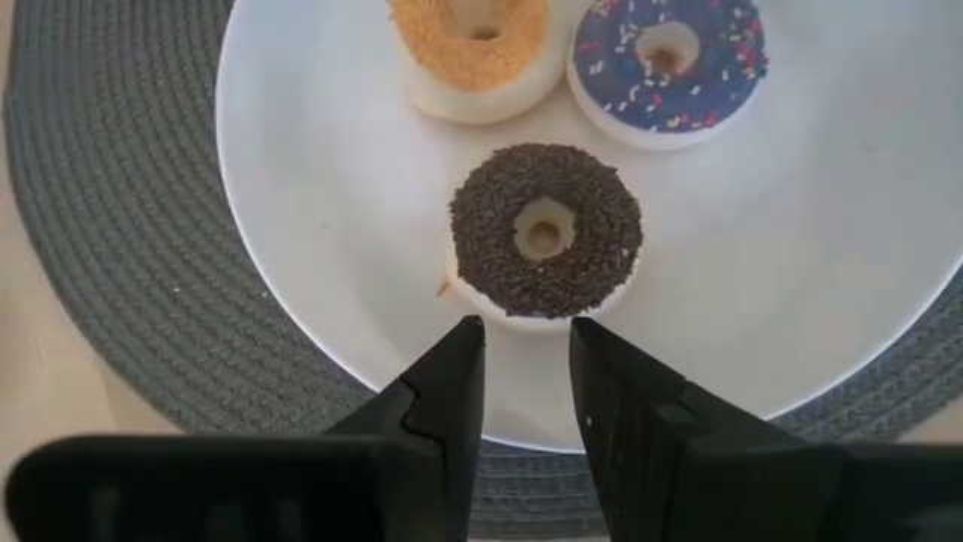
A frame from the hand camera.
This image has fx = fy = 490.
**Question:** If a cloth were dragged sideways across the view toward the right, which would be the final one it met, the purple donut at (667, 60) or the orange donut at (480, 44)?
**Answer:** The purple donut

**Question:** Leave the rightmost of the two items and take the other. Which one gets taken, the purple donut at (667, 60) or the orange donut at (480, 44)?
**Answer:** The orange donut

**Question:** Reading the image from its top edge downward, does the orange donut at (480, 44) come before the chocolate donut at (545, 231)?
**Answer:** Yes

